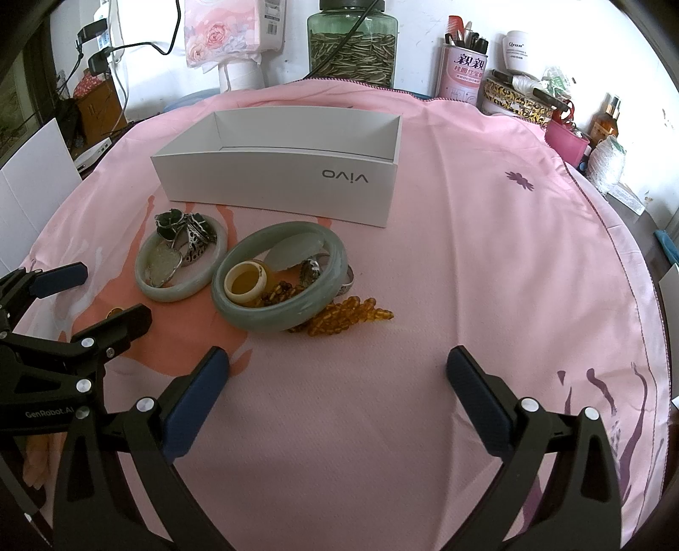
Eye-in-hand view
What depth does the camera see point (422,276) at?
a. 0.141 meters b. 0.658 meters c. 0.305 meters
a

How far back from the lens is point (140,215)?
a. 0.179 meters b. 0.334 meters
a

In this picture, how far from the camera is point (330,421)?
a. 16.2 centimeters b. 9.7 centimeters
b

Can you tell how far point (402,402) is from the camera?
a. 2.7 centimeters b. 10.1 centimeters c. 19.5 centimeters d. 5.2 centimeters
b

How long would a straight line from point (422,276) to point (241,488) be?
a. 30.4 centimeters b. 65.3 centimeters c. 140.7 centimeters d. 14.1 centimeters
d

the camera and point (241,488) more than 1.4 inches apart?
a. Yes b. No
a

